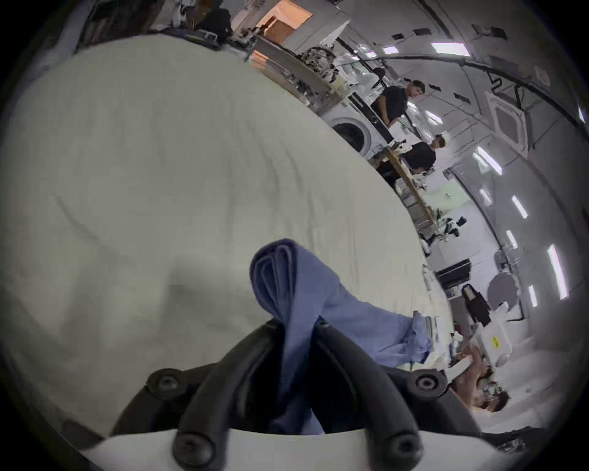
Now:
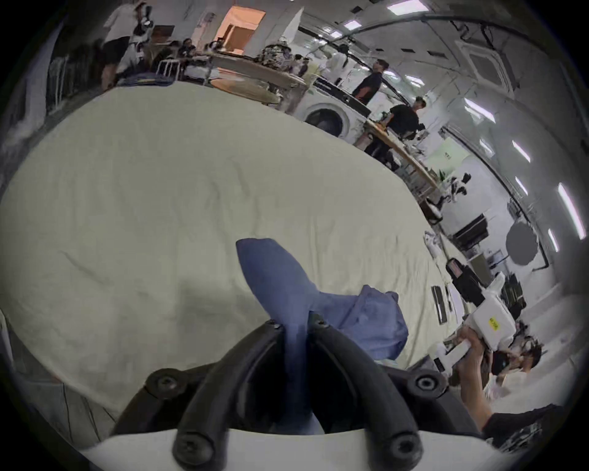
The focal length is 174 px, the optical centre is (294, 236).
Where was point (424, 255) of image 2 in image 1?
[420, 286]
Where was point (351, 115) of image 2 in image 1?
[373, 136]
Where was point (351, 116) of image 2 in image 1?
[373, 138]
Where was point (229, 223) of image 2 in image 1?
[281, 217]
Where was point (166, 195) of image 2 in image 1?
[213, 164]
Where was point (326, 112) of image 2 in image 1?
[349, 127]
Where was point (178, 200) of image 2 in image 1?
[227, 174]
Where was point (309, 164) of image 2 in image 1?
[344, 176]
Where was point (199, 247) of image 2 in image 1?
[249, 239]
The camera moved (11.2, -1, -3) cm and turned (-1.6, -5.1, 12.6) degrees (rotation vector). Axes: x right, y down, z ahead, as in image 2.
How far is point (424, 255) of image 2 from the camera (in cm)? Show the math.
Same point in image 1: (420, 286)
Lens distortion: too large to triangulate
Depth ≈ 65.5 cm
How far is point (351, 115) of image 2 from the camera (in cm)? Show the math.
Same point in image 1: (373, 136)
Lens distortion: too large to triangulate
Depth ≈ 123.4 cm
